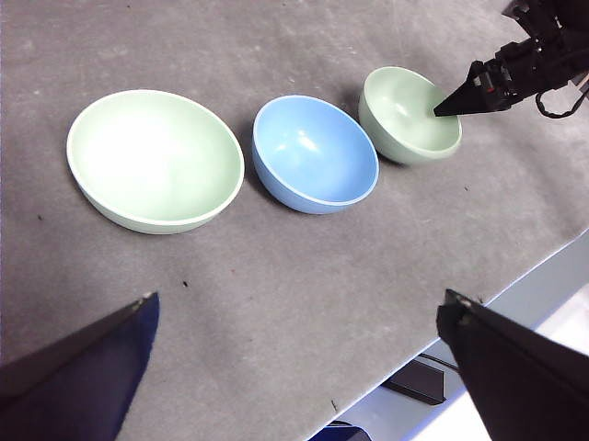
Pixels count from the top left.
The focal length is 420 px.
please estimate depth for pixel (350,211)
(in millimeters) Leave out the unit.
465
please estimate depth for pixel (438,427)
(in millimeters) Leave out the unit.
400
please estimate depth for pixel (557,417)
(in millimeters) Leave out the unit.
82
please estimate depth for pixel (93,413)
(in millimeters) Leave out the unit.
95
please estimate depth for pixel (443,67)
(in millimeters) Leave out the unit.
712
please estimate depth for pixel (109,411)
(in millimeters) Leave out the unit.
102
